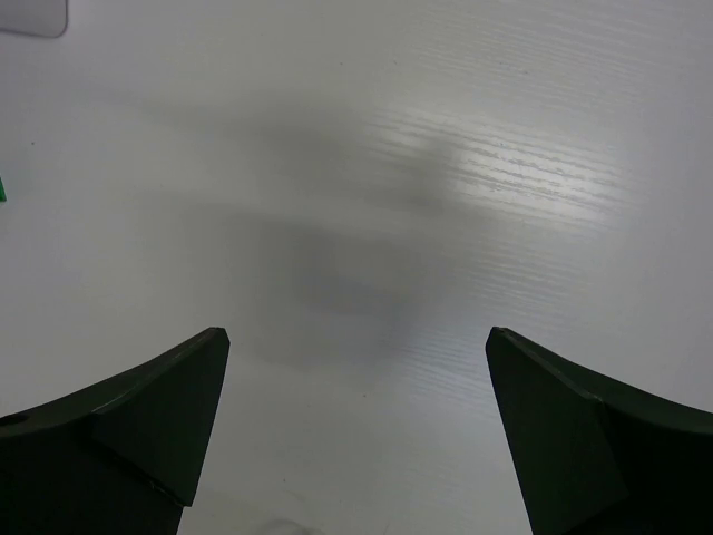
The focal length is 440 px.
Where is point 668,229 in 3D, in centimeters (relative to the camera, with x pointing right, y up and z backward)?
(15.2, 2.2, -21.7)

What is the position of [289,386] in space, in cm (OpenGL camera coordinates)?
(-4.6, -7.0, -27.0)

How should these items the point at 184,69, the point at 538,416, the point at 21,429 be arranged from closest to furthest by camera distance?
the point at 21,429, the point at 538,416, the point at 184,69

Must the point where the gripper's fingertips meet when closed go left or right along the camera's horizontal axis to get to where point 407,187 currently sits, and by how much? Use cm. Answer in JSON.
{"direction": "right", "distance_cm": 2.5}

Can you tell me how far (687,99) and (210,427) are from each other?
0.246m

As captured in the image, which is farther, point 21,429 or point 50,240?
point 50,240

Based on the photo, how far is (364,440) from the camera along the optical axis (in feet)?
0.888

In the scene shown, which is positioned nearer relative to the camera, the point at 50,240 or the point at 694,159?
the point at 694,159

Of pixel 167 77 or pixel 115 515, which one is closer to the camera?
pixel 115 515

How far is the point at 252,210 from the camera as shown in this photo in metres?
0.247

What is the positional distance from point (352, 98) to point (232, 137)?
0.228 ft

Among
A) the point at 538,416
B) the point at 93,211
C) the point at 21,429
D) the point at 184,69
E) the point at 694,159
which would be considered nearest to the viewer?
the point at 21,429

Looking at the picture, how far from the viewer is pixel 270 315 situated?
26.0cm

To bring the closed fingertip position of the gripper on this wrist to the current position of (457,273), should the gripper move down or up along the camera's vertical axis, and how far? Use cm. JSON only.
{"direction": "up", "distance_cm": 2.1}

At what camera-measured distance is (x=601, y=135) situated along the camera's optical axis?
212 millimetres

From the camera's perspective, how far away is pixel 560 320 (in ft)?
0.773

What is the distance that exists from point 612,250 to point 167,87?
0.826ft

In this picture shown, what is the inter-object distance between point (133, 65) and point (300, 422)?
0.749 feet

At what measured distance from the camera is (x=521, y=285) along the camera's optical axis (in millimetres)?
234

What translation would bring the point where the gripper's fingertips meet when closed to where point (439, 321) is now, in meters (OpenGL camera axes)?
(0.045, -0.006, -0.097)

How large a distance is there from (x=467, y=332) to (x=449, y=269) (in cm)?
3.8

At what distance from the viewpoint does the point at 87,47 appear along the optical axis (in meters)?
0.239

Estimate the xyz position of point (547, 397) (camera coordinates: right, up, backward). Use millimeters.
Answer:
(43, -29, -102)

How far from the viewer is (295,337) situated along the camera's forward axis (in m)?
0.261

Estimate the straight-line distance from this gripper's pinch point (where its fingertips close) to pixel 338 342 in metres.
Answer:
0.111

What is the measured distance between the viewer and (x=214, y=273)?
0.259 metres

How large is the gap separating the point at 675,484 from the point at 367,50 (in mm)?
216
